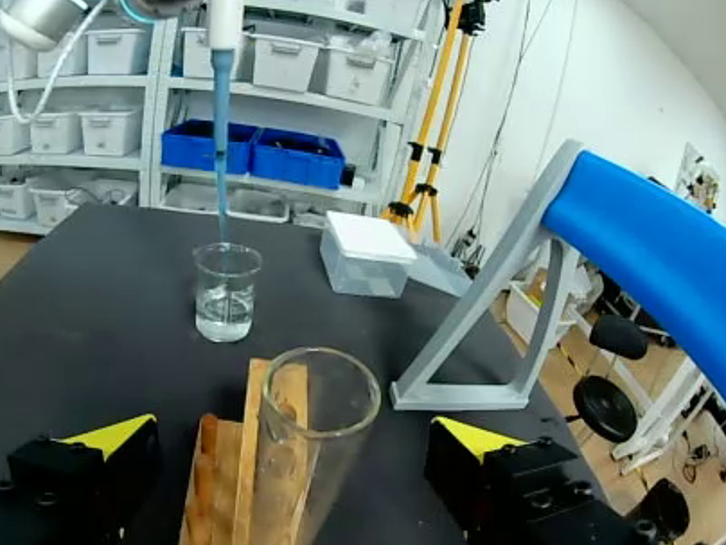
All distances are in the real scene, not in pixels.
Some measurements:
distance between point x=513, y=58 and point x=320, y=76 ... 142 cm
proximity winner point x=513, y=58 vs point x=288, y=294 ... Point x=288, y=294
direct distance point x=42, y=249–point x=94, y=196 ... 161 cm
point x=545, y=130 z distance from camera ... 240 cm
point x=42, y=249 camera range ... 39 cm
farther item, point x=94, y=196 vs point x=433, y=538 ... Point x=94, y=196
